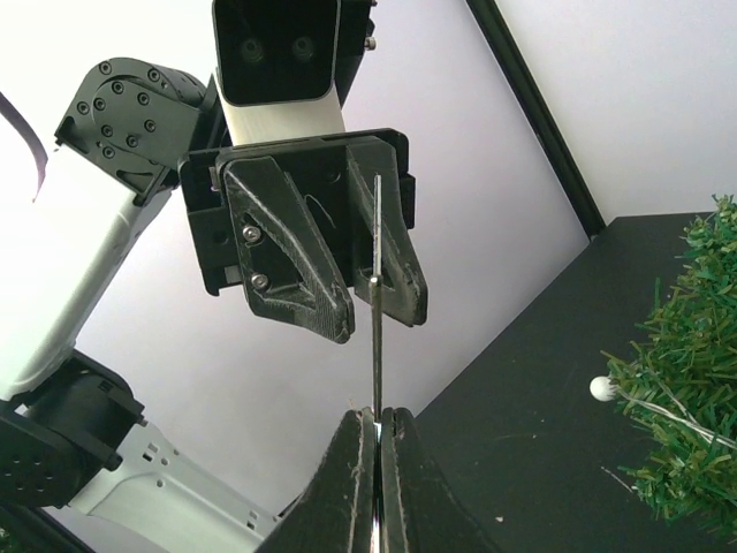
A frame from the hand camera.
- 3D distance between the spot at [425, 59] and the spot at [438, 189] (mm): 222
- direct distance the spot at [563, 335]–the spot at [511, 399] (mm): 135
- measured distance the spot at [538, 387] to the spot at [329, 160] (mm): 557
